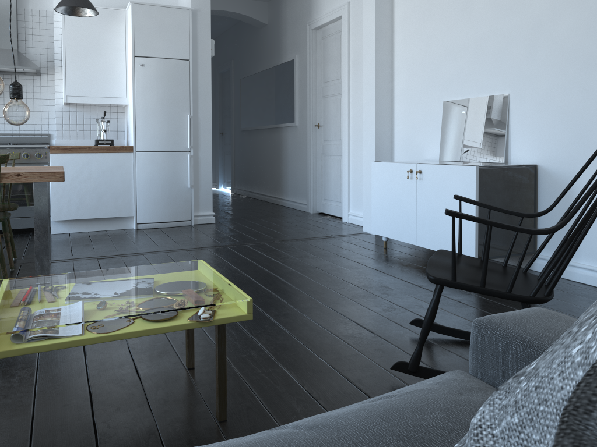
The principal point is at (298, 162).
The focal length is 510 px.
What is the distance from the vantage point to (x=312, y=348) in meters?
2.19

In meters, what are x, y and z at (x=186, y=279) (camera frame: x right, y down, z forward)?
(-1.36, 1.41, 6.20)

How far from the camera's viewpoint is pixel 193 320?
149 centimetres

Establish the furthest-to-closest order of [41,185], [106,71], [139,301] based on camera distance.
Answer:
1. [139,301]
2. [106,71]
3. [41,185]

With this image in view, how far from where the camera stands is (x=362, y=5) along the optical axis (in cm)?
548

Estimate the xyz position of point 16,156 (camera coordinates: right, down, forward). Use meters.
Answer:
(-2.18, -0.05, 3.96)

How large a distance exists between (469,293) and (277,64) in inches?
206

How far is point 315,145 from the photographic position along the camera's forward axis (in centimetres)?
660

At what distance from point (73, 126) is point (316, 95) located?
2905 mm

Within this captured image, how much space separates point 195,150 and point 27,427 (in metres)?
4.24

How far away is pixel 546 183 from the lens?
11.3 feet

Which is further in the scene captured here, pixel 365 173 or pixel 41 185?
pixel 365 173

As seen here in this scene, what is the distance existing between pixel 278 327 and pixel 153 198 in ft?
10.9

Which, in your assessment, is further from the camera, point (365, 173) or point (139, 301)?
point (139, 301)

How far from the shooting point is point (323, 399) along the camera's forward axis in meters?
1.74

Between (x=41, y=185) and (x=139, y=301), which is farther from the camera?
(x=139, y=301)

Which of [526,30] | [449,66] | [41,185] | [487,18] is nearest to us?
[41,185]

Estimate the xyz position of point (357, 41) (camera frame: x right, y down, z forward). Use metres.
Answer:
(0.64, -1.32, 5.58)

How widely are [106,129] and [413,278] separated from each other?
3824 mm

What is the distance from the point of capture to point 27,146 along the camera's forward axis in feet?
16.7

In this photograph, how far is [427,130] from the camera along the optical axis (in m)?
4.54

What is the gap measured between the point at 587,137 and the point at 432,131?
145 cm

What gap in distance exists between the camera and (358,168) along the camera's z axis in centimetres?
561
